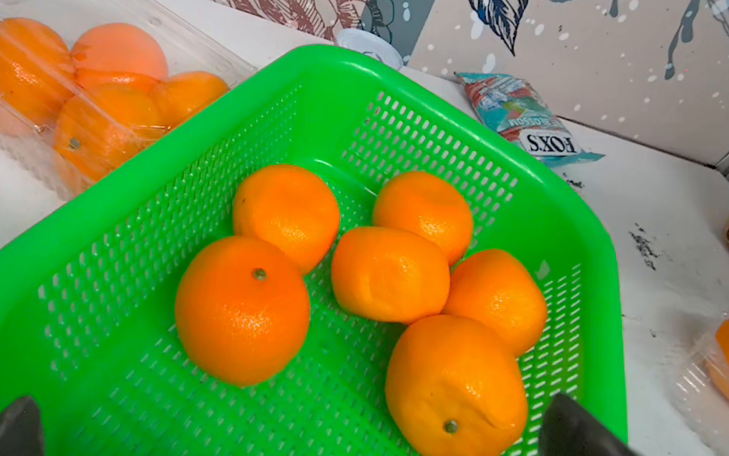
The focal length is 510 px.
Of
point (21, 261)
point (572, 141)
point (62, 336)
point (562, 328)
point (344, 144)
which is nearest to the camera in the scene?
point (21, 261)

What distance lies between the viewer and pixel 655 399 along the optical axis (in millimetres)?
471

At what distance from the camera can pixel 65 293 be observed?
222 millimetres

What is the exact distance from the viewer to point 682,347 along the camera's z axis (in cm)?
52.9

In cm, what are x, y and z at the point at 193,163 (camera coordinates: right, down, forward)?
(-9.9, -3.5, 28.0)

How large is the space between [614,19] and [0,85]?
2.410 ft

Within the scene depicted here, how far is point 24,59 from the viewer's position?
0.912ft

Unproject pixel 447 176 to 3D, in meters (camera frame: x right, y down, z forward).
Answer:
(0.066, -0.043, 0.438)

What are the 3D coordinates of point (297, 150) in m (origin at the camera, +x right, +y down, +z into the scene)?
(-0.059, -0.064, 0.436)

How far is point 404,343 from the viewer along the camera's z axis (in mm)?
313

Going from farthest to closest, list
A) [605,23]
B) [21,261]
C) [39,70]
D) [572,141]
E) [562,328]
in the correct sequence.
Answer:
1. [605,23]
2. [572,141]
3. [562,328]
4. [39,70]
5. [21,261]

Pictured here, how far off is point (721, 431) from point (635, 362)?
0.071 metres

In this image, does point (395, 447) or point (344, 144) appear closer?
point (395, 447)

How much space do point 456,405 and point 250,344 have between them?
0.112 meters

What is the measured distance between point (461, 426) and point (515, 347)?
0.247 ft

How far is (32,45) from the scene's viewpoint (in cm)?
29.6

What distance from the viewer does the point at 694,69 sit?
2.568ft

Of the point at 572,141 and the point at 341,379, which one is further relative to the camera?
the point at 572,141

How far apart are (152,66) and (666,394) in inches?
18.70

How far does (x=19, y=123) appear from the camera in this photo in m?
0.285

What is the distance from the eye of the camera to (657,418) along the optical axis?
1.503 feet

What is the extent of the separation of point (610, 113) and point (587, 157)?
21.4 cm
